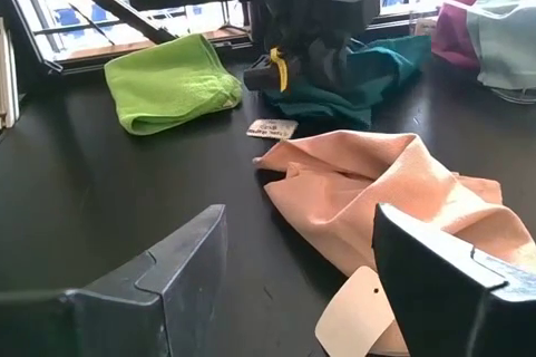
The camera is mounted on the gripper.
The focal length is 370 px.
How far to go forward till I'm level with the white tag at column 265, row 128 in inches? 11.0 inches
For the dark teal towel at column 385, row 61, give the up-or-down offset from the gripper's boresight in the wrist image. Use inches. 0.4 inches up
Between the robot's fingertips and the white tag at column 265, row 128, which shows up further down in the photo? the robot's fingertips
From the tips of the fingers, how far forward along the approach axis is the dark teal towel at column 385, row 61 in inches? 13.9 inches
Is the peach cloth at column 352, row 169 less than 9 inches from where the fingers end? yes
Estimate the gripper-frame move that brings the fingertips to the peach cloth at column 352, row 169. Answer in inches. 2.0 inches right / 1.8 inches down / 6.1 inches forward
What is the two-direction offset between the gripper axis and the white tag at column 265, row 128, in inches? 0.6 inches left / 2.0 inches down
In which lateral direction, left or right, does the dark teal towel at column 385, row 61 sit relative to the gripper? right
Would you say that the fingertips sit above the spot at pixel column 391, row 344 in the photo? yes
